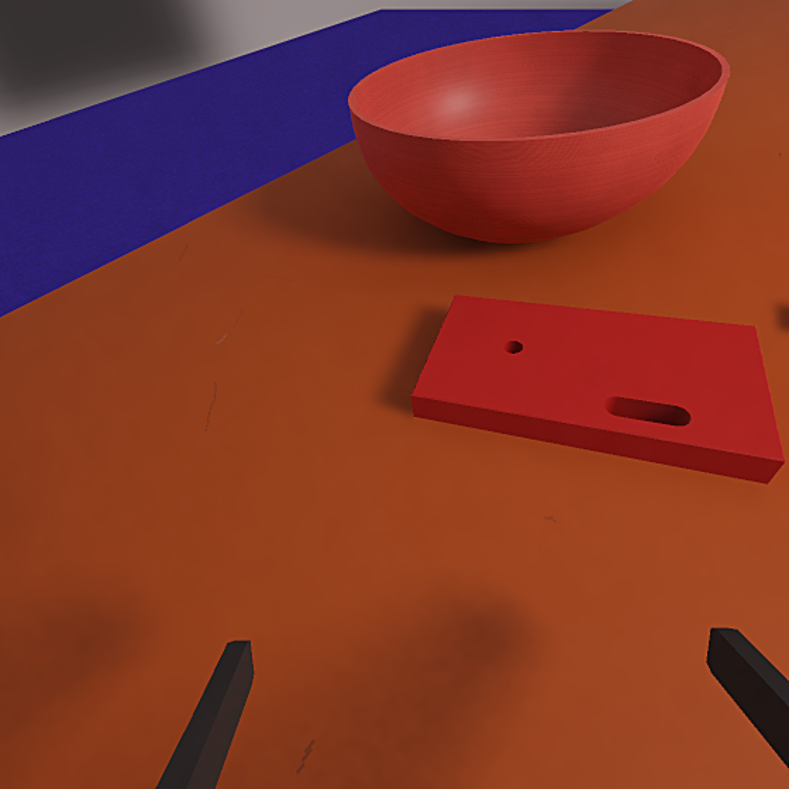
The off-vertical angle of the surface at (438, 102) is 20 degrees.
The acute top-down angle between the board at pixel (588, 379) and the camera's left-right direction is 20 degrees.
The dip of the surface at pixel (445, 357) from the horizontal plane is 0 degrees.
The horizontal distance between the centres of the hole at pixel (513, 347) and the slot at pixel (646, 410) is 4.9 centimeters.
